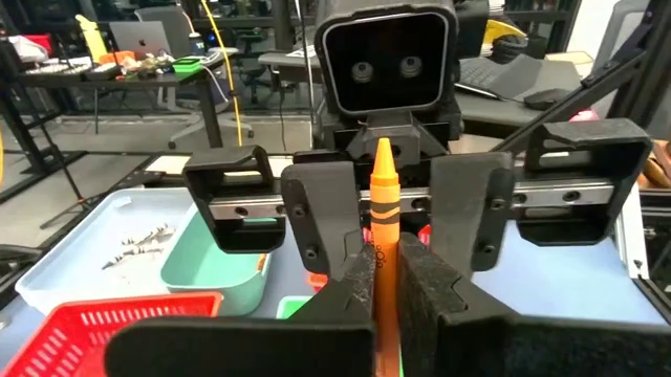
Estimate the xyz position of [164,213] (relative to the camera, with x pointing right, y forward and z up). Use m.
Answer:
(-0.249, 0.483, -0.030)

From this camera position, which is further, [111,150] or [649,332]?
[111,150]

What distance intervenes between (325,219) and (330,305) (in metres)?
0.073

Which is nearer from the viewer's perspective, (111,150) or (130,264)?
(130,264)

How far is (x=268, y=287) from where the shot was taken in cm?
39.5

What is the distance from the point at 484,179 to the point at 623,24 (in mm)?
1115

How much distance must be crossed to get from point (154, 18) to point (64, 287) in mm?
2027

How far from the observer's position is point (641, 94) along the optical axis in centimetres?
38.5

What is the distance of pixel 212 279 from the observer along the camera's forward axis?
1.337ft

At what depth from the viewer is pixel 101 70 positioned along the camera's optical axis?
161.8 centimetres

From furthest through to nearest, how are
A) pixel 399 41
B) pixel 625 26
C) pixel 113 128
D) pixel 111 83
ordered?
pixel 113 128
pixel 111 83
pixel 625 26
pixel 399 41

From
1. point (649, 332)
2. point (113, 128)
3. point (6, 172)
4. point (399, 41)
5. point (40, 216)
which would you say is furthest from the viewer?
point (113, 128)

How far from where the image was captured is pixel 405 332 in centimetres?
7.6

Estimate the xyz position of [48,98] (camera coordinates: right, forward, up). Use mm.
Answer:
(-2674, 3098, 859)

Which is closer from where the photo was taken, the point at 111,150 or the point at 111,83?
the point at 111,83

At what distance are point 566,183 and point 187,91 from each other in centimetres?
275.3

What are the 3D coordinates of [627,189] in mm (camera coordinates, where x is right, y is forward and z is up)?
(112, 130, 1)

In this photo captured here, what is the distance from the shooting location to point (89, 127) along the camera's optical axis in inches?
119.97

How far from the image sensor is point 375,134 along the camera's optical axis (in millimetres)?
141

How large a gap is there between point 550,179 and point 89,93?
13.350 feet

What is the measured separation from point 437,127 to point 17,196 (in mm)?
2774

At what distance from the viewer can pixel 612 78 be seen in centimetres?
37.8

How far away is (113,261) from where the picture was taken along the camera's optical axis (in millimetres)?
430
